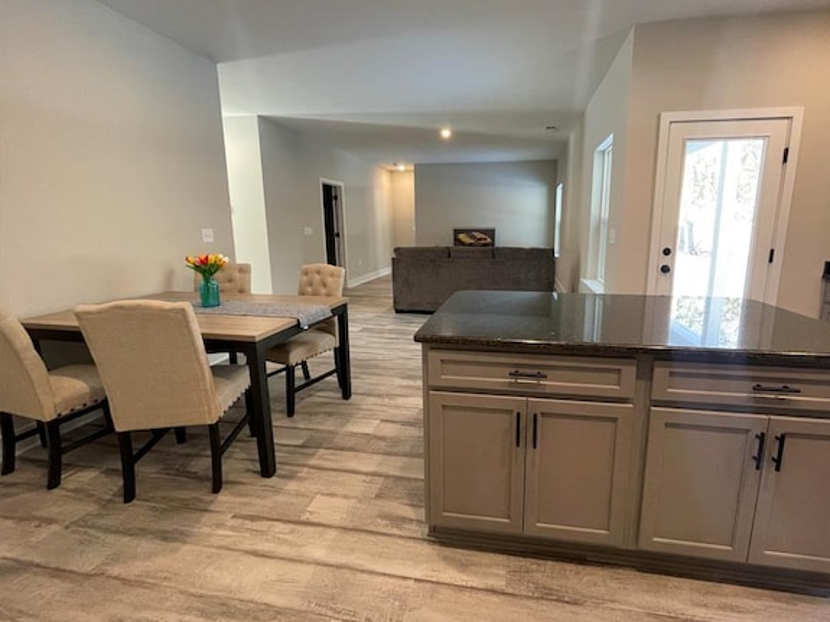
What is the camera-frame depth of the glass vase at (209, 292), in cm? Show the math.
Opposite edges: (210, 277), (210, 307)
True size across the view: about 19.0 cm
Size in pixels = 307 - 277 = 30 px
Focal length: about 390 px
Distance from the camera = focal length * true size / size in pixels = 390 * 19.0 / 30 = 247.0 cm
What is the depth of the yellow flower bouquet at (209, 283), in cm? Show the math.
Opposite edges: (207, 253), (207, 307)
True size across the view: about 33.9 cm
Size in pixels = 307 - 253 = 54 px
Distance from the camera = focal length * true size / size in pixels = 390 * 33.9 / 54 = 244.8 cm
